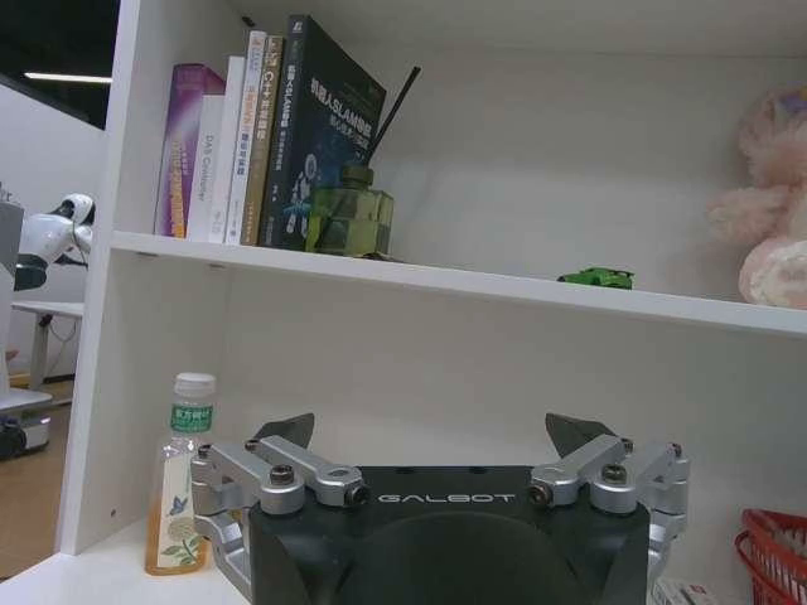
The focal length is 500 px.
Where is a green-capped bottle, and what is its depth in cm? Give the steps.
Pixel: (180, 489)
Endpoints: (174, 574), (187, 373)
Span in pixels = √((187 − 174)² + (574 − 373)²) = 201 px
Actual span ≈ 20.6 cm
Distance = focal length × actual span / span in pixels = 500 × 20.6 / 201 = 51.2 cm
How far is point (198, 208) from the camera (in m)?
0.559
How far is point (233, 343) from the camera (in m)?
0.743
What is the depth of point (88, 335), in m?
0.515
